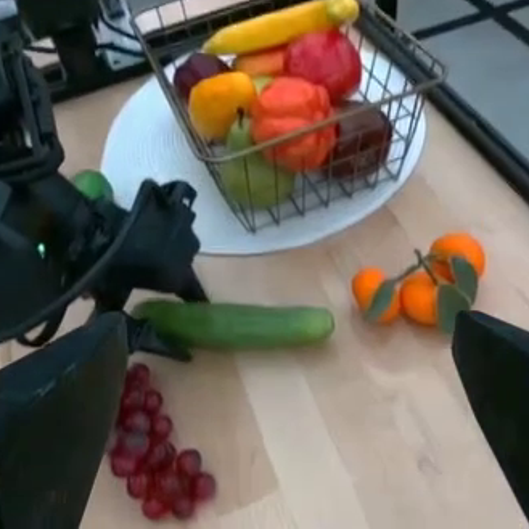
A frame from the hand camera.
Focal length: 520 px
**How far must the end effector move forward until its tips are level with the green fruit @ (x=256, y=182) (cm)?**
roughly 37.2cm

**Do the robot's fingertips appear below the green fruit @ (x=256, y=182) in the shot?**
yes

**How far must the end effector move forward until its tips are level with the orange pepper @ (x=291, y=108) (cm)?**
roughly 33.1cm

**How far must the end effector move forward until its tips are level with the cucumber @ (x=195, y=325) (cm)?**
roughly 26.8cm

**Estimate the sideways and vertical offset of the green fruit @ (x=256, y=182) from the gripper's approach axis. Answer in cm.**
right 0.5cm, then down 6.0cm

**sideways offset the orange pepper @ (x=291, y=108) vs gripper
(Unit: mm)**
right 32mm

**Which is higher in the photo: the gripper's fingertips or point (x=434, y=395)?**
the gripper's fingertips

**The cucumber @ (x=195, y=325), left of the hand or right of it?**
left

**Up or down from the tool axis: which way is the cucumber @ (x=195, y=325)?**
down

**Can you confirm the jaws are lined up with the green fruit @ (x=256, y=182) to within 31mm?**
no

